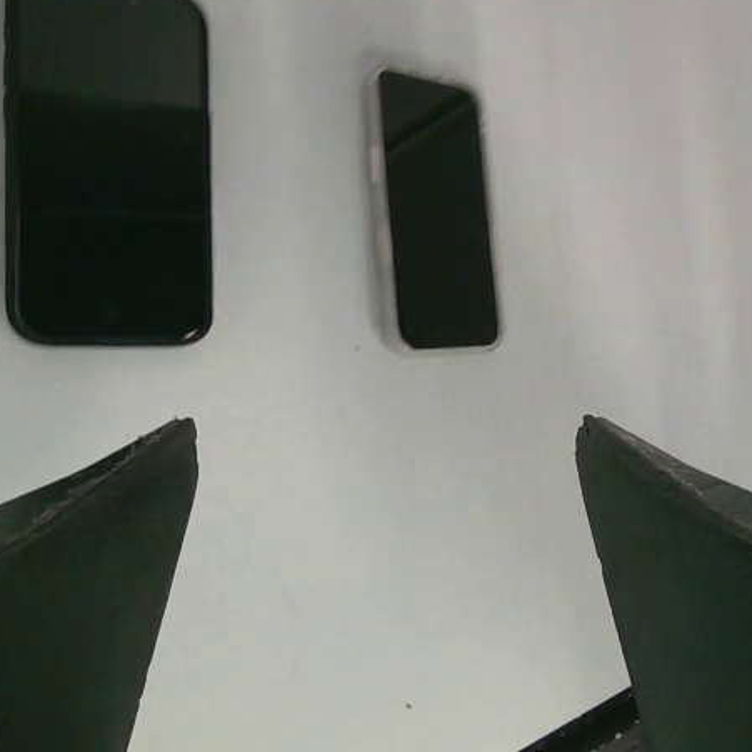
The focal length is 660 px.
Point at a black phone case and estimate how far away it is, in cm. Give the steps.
Position in the image: (107, 149)
Edge pixels: (5, 148), (209, 148)
Size in pixels = 209 − 5 = 204 px
Real size ≈ 7.5 cm
Distance from the camera = focal length × real size / size in pixels = 660 × 7.5 / 204 = 24.3 cm
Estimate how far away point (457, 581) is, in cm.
33.9
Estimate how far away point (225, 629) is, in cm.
27.2
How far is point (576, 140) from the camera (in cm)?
41.2
